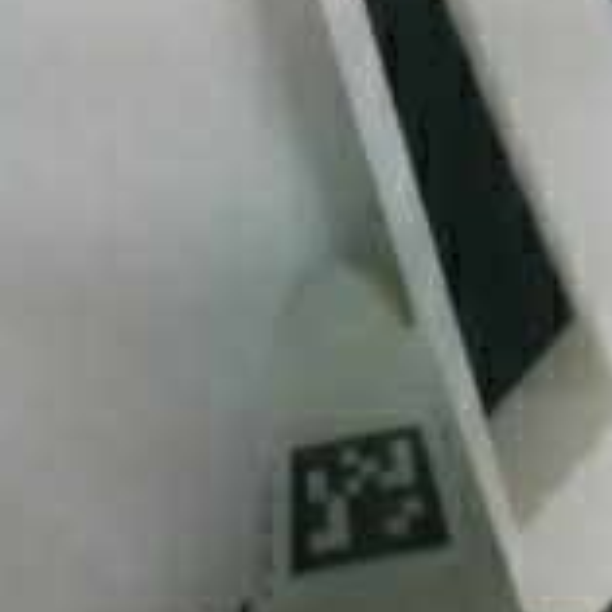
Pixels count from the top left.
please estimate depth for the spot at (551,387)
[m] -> Maybe 0.132 m.
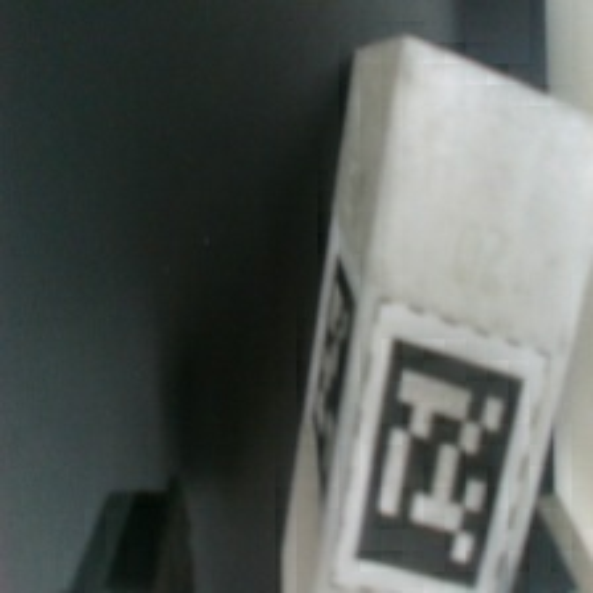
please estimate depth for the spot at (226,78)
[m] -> Maybe 0.078 m.
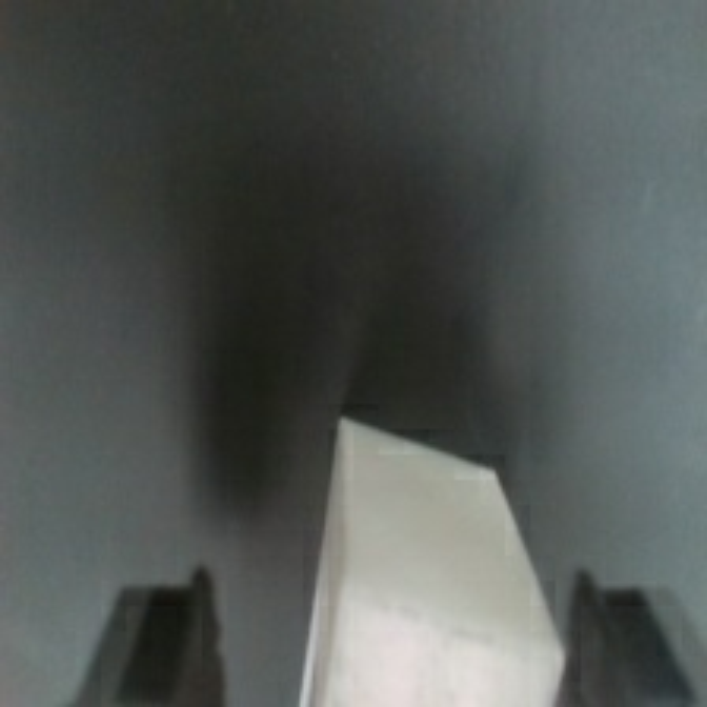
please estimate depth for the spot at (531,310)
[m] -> Maybe 0.088 m.
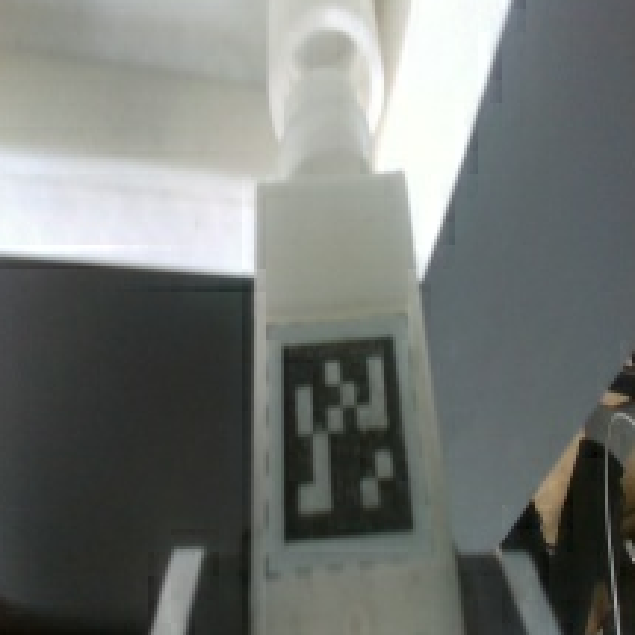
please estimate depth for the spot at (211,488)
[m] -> Maybe 0.292 m.
